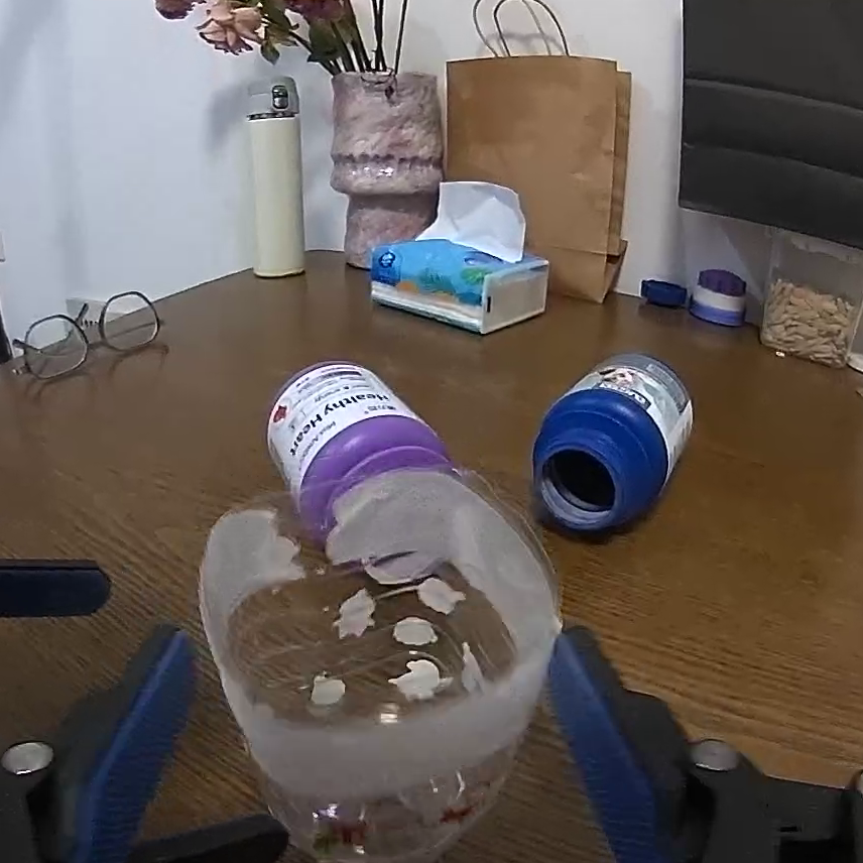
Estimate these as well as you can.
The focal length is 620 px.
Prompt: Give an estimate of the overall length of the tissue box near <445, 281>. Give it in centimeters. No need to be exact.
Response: 16 cm

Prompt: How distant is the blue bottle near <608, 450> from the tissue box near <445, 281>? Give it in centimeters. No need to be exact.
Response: 31 cm

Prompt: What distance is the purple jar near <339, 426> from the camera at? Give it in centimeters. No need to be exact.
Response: 23 cm

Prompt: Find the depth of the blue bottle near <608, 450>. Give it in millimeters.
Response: 235 mm

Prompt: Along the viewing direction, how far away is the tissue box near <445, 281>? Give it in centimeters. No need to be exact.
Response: 50 cm

